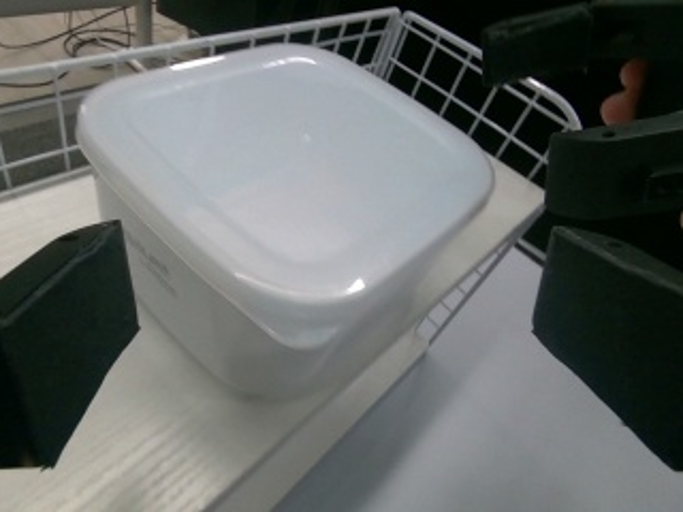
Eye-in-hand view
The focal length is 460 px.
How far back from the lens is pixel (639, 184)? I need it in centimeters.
11 centimeters.
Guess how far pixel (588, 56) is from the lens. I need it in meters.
0.19 meters.
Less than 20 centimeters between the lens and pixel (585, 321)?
Yep.
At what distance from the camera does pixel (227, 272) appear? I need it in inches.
4 inches.
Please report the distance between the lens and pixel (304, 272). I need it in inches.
5 inches.
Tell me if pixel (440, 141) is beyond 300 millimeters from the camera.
Nope.
